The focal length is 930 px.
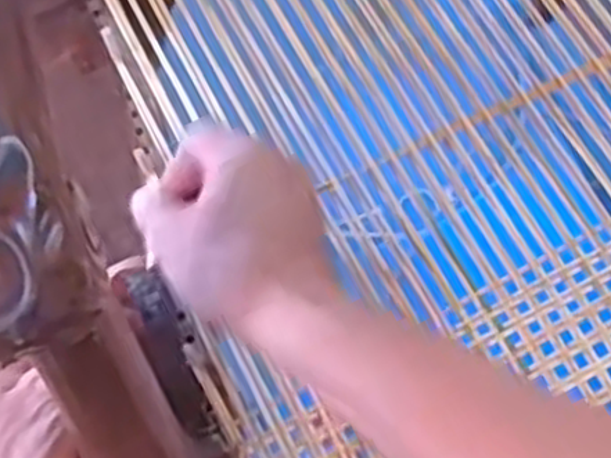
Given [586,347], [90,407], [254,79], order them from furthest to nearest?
[254,79] → [586,347] → [90,407]

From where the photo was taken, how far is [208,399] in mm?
497

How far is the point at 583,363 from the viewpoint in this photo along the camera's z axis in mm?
493

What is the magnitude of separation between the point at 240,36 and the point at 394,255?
16.6cm

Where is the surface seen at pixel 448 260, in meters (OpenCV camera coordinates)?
(0.079, 0.017, 0.515)

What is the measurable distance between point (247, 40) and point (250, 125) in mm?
57

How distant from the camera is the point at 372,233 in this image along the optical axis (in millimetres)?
521

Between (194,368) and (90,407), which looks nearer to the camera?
(90,407)

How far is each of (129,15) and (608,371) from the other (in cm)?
34.8

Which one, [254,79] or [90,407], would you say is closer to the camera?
[90,407]

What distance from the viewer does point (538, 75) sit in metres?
0.544

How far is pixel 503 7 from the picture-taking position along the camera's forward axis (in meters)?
0.561

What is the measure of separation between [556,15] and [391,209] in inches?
6.44

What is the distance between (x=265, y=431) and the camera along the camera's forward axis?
49.1cm

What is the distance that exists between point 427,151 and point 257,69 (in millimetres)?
114

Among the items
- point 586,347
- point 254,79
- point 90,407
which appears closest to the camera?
point 90,407

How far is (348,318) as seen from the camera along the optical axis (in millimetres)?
382

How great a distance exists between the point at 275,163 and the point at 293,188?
0.015 metres

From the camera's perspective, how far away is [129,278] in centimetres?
49.4

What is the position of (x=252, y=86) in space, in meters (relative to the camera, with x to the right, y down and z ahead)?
(-0.031, -0.085, 0.554)

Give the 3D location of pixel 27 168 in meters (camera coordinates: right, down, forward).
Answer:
(-0.077, -0.017, 0.265)

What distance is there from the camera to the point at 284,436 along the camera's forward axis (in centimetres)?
48.9
